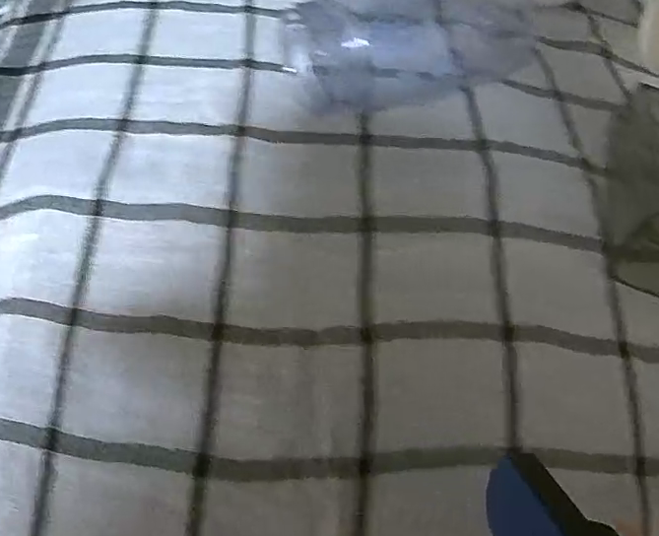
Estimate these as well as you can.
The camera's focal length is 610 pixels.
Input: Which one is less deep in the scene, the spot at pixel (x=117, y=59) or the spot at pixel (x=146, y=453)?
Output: spot at pixel (x=146, y=453)
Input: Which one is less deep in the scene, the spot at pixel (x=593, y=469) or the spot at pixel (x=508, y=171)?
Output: spot at pixel (x=593, y=469)
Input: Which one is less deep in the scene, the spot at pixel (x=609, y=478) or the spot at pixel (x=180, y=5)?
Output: spot at pixel (x=609, y=478)
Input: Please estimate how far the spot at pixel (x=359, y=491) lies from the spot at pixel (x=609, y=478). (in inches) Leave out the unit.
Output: 4.2
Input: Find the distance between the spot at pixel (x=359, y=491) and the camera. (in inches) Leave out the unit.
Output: 8.4
